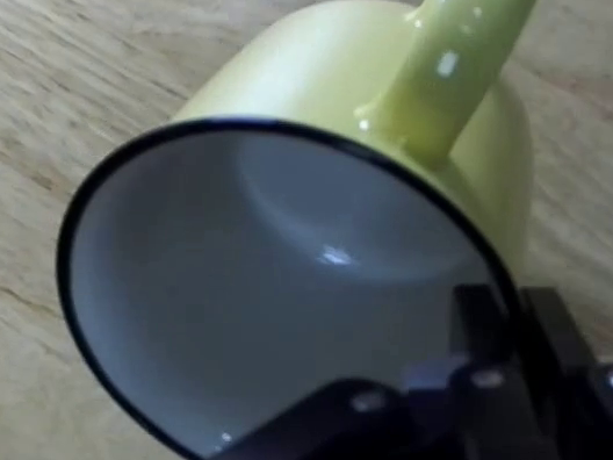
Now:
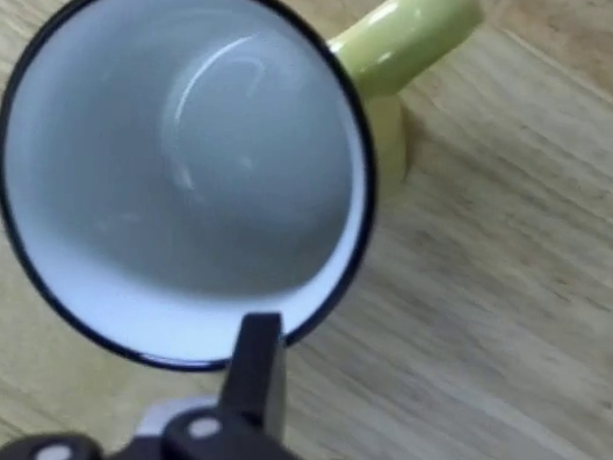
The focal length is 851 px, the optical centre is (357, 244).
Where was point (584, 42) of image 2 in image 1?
out of view
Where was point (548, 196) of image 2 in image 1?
out of view
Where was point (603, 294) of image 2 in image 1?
out of view
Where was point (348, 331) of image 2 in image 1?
out of view
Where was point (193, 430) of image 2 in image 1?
on the gripper
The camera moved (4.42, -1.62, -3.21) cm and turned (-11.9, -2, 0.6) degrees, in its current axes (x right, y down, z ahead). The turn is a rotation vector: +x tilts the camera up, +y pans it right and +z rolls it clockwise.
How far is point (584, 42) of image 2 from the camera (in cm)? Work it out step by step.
Match in image 1: out of view, so can't triangulate
Depth ≈ 25.8 cm
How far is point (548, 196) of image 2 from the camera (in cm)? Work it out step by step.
Match in image 1: out of view, so can't triangulate
Depth ≈ 27.0 cm
